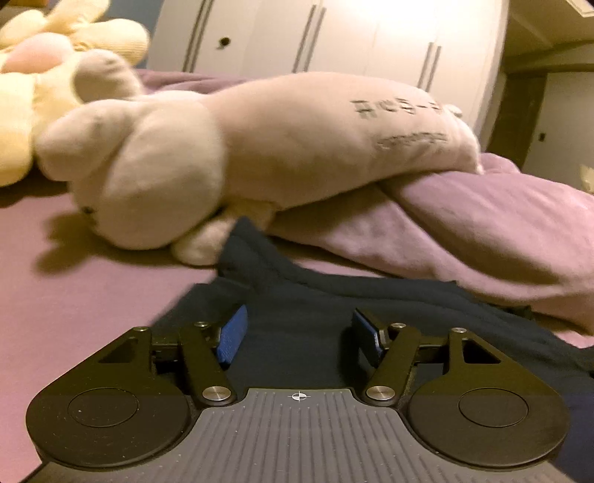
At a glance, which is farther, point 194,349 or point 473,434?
point 194,349

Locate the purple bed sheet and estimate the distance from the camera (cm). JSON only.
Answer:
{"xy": [93, 282], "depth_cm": 16.3}

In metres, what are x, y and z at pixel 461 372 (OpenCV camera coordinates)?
(0.047, 0.036, 0.063)

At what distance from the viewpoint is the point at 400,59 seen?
54.86 inches

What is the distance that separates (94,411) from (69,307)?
0.452 feet

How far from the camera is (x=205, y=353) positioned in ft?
0.26

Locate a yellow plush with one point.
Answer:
(22,112)

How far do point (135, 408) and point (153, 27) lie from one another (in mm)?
2463

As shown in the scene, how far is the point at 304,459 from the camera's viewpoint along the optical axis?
0.04m

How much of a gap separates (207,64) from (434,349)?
2071 mm

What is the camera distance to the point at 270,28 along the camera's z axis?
4.648ft

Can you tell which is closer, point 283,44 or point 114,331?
point 114,331

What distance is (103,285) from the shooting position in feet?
0.54

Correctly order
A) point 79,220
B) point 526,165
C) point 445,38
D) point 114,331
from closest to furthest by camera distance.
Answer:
point 114,331 → point 79,220 → point 445,38 → point 526,165

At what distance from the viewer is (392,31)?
4.302 ft

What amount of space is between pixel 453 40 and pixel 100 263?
2.10 meters

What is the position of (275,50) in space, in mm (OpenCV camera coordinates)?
(-127, -1272, 1488)

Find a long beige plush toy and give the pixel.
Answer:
[241, 149]

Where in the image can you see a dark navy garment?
(316, 297)

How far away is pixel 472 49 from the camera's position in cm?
121.6

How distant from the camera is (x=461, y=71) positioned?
131.9 centimetres
